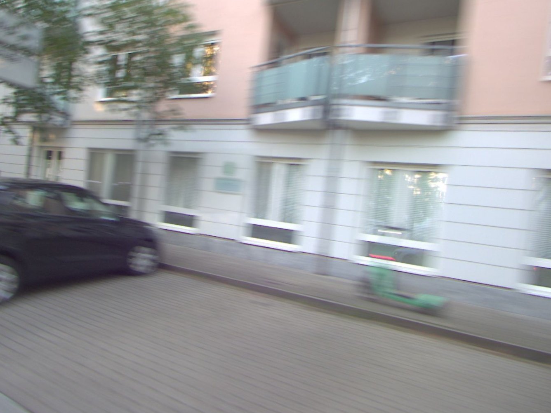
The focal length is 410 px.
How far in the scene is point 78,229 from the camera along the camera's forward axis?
5444 mm

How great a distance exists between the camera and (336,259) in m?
8.55

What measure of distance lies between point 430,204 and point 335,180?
6.14ft

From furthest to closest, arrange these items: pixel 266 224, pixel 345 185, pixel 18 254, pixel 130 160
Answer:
pixel 130 160 > pixel 266 224 > pixel 345 185 > pixel 18 254

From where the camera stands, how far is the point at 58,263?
5178mm

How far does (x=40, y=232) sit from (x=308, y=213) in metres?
5.38

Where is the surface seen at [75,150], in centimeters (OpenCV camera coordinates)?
(-644, -173, 1271)

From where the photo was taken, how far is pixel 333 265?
8529 millimetres

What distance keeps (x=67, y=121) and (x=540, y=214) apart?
12.8 meters

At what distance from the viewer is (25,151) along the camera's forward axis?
14.1m

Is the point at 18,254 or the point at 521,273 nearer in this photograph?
the point at 18,254

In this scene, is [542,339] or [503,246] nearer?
[542,339]

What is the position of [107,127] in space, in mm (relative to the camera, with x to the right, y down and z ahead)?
(-5106, -2309, 12058)

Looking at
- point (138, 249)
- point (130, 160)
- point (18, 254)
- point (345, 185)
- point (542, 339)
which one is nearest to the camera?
point (18, 254)

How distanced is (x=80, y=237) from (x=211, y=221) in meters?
4.69

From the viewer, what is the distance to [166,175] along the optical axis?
36.3 ft

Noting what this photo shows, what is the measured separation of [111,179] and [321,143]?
684 centimetres

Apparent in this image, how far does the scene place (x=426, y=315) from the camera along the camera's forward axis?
591cm

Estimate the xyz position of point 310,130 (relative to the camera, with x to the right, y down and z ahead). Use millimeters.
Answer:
(755, -1585, 8981)

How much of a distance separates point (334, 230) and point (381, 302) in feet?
8.01

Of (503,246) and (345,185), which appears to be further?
(345,185)

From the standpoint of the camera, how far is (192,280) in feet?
23.1

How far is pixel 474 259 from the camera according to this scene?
7423mm
